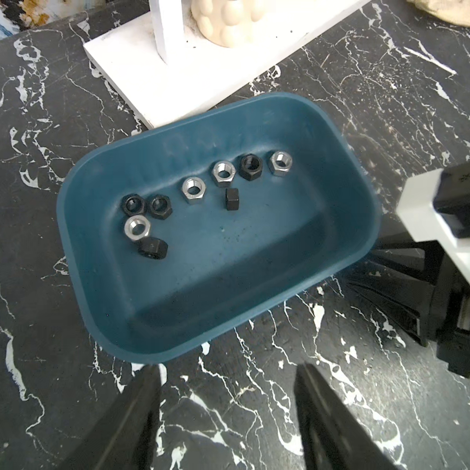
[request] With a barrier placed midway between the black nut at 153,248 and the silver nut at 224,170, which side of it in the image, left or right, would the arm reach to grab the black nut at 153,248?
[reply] left
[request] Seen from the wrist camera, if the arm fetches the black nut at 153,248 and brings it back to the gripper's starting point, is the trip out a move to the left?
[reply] yes
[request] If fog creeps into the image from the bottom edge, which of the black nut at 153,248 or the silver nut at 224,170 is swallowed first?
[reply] the black nut
